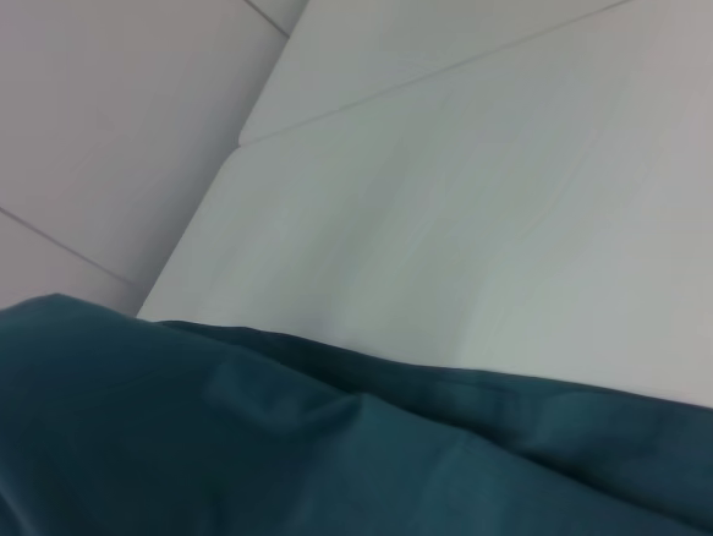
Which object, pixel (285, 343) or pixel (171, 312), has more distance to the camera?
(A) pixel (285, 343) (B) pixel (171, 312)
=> B
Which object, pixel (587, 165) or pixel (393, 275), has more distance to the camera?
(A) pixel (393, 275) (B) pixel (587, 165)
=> A
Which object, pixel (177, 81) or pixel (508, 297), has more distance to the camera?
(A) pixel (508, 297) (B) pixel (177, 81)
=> B
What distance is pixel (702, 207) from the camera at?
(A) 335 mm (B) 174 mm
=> A
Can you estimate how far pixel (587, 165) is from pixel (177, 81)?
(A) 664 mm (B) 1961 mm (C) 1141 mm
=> A
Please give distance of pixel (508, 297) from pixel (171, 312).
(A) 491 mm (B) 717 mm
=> A
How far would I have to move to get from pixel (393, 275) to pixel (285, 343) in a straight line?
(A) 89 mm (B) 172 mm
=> A
